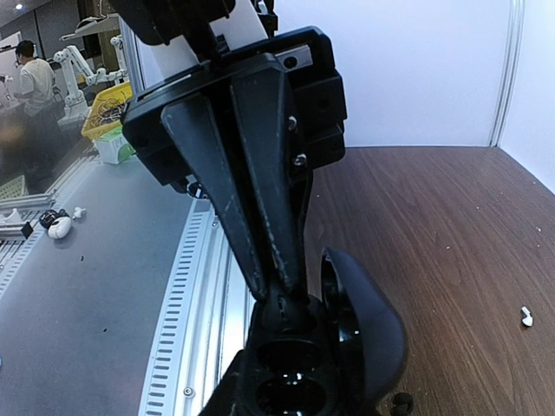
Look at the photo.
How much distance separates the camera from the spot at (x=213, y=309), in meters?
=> about 0.341 meters
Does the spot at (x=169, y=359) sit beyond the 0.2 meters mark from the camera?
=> yes
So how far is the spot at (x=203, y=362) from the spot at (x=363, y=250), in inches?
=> about 10.5 inches
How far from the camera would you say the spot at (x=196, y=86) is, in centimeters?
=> about 10.4 centimeters
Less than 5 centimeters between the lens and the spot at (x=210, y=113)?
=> no
